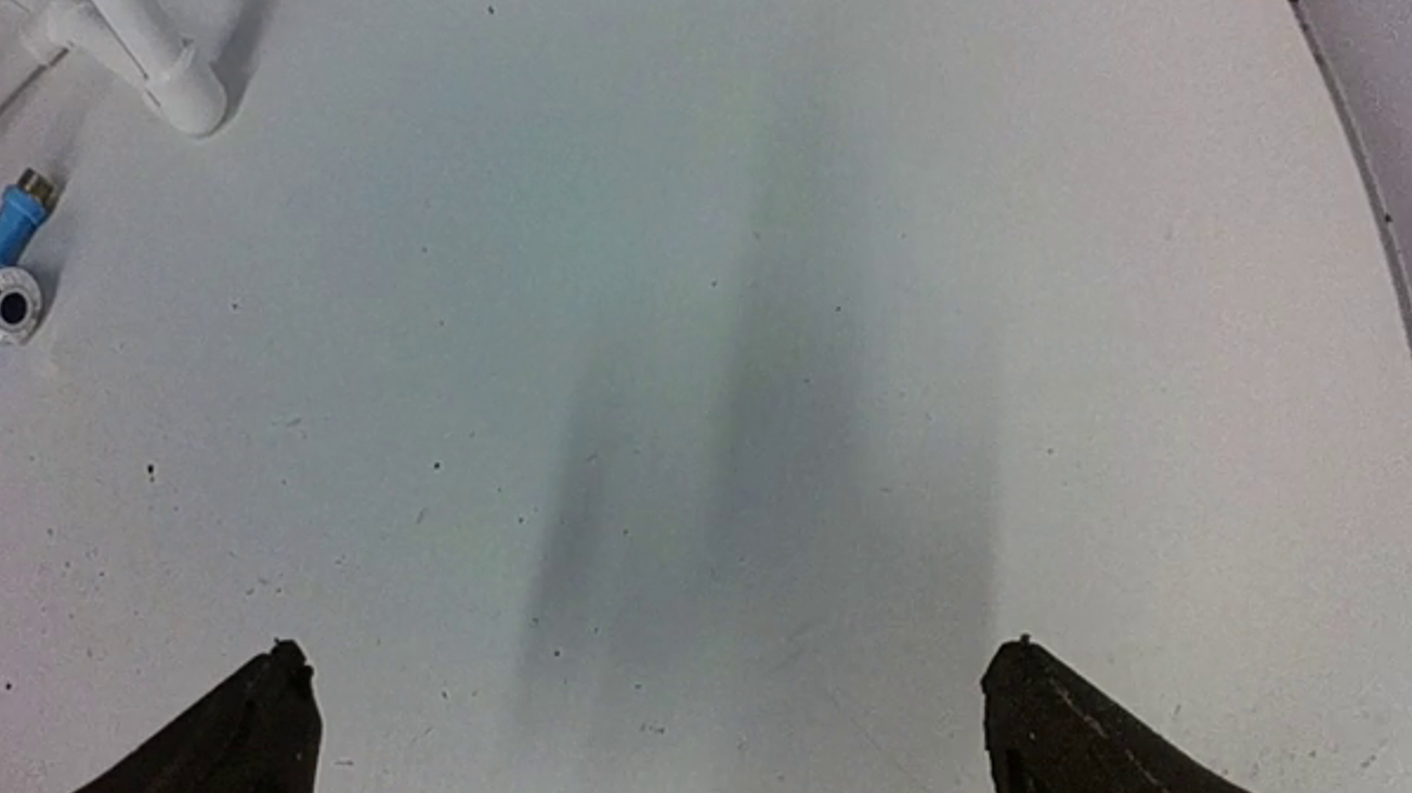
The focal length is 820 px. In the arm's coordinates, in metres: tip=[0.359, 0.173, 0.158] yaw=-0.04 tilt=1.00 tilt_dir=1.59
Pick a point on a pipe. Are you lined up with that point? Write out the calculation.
Pipe: pixel (180, 86)
Where the gripper would land if lowered straight down: (697, 720)
Error right in the image ≈ -0.237 m
Error up in the image ≈ 0.260 m
Image right, in the arm's axes = (cos(yaw), sin(yaw)) = (cos(-0.04), sin(-0.04)) = (0.999, -0.040)
Image up, in the arm's axes = (-sin(yaw), cos(yaw)) = (0.040, 0.999)
Move = error right × image right + error up × image up = -0.237 × (0.999, -0.040) + 0.260 × (0.040, 0.999) = (-0.226, 0.269) m
New position = tip + move = (0.359, 0.173) + (-0.226, 0.269) = (0.133, 0.442) m
Distance to move = √((-0.226)² + 0.269²) = 0.351 m
Lined up (within 0.02 m)? 0.351 ≥ 0.02, so no
